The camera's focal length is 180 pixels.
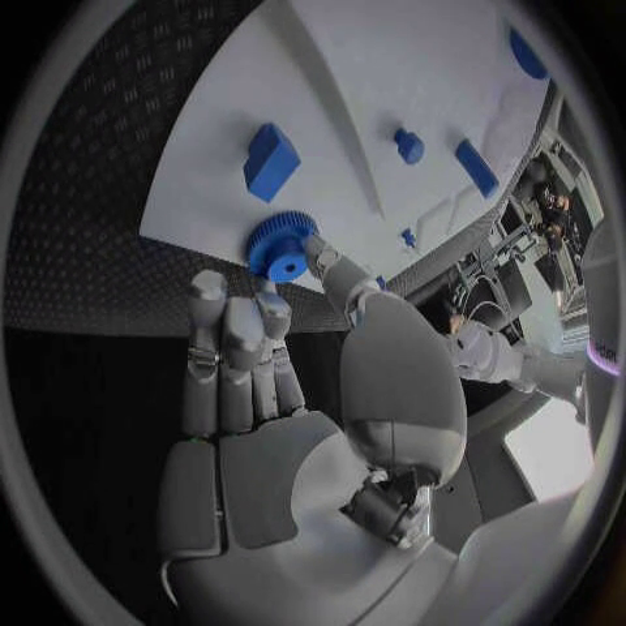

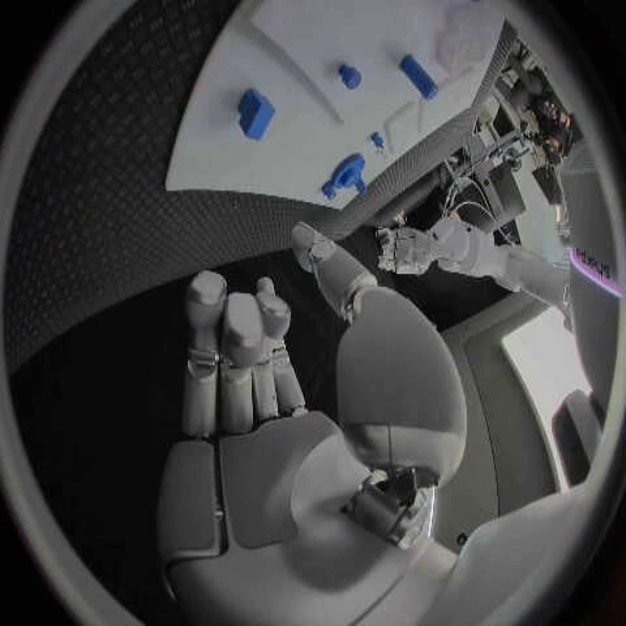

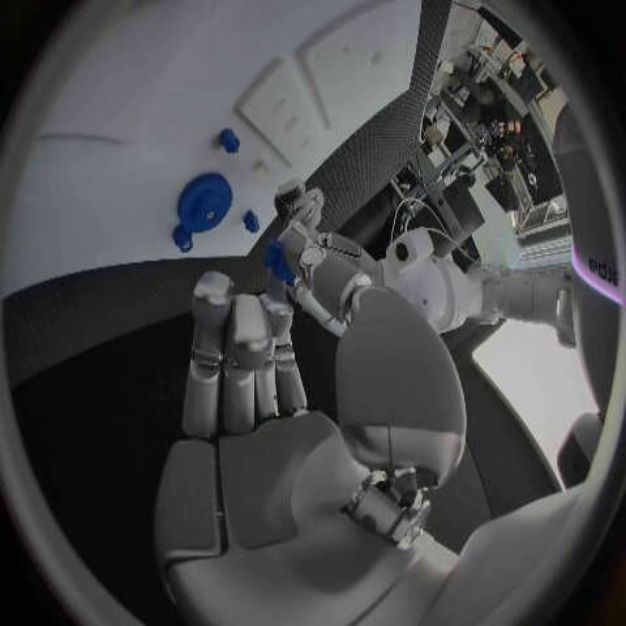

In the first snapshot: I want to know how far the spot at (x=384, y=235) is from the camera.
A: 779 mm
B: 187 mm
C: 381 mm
B
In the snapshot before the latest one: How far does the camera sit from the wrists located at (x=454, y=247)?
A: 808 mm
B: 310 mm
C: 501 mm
B
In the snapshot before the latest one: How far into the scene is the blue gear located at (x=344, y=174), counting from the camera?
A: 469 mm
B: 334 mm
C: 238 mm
C
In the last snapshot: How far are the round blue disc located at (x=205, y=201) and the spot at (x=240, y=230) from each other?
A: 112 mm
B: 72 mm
A
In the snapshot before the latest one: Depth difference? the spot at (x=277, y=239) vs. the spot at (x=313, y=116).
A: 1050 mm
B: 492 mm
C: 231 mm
C
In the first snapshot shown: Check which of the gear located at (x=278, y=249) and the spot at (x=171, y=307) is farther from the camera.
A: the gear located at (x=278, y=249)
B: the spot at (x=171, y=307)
B
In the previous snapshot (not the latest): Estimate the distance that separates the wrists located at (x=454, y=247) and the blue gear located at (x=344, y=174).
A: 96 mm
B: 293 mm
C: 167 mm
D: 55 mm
B
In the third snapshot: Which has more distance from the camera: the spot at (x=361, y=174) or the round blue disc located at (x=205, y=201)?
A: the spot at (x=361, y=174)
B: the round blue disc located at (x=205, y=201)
A
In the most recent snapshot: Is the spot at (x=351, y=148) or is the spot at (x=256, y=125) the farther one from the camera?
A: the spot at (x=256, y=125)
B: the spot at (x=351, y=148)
B
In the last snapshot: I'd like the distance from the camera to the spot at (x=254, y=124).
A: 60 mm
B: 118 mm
B
